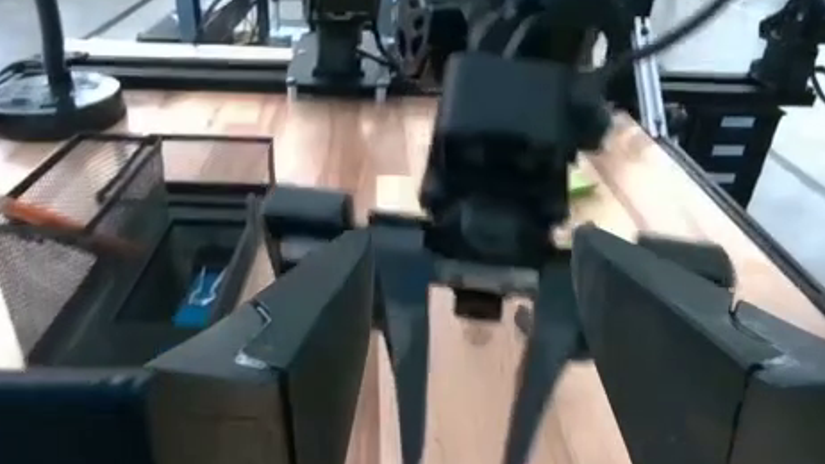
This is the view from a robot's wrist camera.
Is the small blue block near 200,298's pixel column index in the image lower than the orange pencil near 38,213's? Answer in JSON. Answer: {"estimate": "no"}
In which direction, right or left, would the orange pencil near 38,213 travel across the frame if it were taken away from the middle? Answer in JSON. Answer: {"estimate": "left"}
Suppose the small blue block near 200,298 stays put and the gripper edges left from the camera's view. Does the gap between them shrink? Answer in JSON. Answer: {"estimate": "yes"}
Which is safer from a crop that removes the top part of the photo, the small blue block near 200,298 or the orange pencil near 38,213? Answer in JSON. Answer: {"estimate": "the small blue block"}
